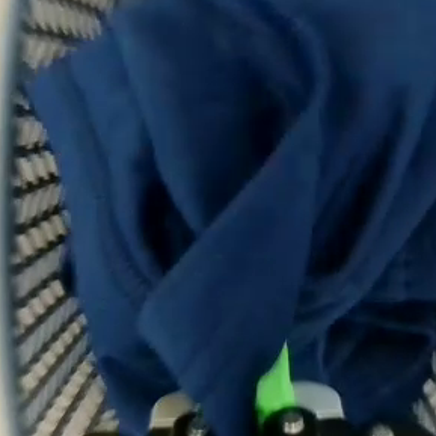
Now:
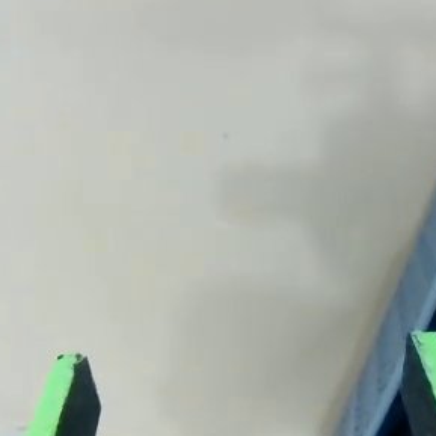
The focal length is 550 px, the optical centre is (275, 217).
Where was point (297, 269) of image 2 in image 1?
hidden
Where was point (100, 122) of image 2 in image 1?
out of view
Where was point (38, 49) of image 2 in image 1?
out of view
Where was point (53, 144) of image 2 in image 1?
out of view
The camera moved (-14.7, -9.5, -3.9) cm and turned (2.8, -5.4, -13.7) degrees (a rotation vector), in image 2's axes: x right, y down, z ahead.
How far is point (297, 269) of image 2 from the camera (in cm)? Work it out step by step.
Same point in image 1: hidden, so can't triangulate
Depth by eye ≈ 38.2 cm
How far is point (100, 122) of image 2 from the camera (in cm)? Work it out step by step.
Same point in image 1: out of view, so can't triangulate
Depth by eye ≈ 38.3 cm
